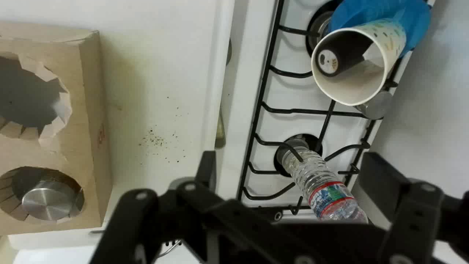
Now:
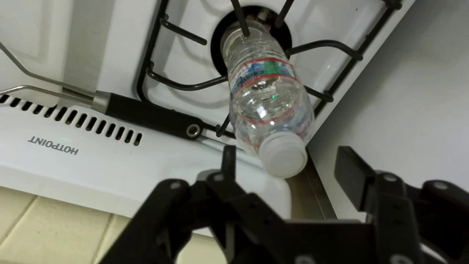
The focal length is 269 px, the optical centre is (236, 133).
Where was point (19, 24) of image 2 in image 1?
hidden
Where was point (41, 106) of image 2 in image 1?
hidden
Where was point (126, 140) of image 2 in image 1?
hidden
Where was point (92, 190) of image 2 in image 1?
out of view
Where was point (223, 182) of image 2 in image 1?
on the gripper
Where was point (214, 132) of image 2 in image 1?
[288, 210]
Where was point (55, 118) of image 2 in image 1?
hidden
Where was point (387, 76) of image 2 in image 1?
[386, 139]
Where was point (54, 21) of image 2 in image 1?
hidden
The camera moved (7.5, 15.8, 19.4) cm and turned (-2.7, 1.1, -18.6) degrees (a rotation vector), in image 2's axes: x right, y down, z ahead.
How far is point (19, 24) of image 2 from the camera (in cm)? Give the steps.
Match in image 1: hidden, so can't triangulate
Depth ≈ 24.4 cm
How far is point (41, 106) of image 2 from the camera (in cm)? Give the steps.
Match in image 1: hidden, so can't triangulate
Depth ≈ 30.0 cm
